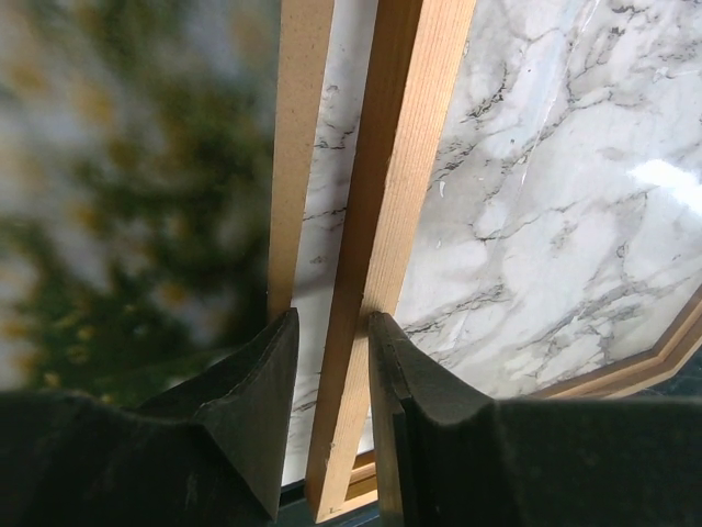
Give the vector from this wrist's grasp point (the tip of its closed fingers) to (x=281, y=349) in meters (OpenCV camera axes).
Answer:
(-0.012, 0.002, -0.041)

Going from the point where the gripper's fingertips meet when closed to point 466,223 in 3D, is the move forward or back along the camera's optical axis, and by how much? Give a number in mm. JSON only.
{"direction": "forward", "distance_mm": 23}

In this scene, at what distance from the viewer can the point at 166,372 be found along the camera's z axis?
142mm

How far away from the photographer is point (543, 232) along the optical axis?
19.8 centimetres

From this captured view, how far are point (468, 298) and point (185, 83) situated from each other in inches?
5.97

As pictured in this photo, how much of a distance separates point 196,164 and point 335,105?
0.041 m

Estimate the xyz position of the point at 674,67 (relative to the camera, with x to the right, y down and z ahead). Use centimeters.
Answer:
(12.8, -8.0, 17.0)

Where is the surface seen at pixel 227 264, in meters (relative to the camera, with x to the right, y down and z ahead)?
(-0.038, -0.001, 0.128)

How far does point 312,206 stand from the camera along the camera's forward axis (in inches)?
5.37

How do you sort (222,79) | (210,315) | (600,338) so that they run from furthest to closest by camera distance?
(600,338) > (210,315) > (222,79)

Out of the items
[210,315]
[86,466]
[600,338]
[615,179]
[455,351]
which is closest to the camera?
[86,466]

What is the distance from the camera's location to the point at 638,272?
10.56 inches

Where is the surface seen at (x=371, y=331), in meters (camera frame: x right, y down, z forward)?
(0.005, 0.018, 0.126)

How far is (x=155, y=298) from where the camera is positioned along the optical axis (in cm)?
12.4

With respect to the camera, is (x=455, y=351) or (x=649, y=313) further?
(x=649, y=313)

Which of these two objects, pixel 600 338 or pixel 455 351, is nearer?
pixel 455 351

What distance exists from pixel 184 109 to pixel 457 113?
0.084 metres

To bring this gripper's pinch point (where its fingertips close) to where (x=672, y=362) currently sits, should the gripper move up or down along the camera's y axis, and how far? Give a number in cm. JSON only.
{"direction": "down", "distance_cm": 6.1}

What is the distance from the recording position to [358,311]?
0.482 feet

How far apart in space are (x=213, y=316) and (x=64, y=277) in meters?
0.043

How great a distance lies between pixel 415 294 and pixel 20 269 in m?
0.135

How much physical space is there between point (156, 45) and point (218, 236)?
50 millimetres

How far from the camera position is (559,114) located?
0.520 ft

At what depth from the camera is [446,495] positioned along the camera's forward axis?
1.72 inches

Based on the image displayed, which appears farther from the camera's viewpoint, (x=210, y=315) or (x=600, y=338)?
(x=600, y=338)

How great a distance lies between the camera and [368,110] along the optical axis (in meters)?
0.121

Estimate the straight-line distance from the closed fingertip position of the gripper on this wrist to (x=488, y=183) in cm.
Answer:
7.9
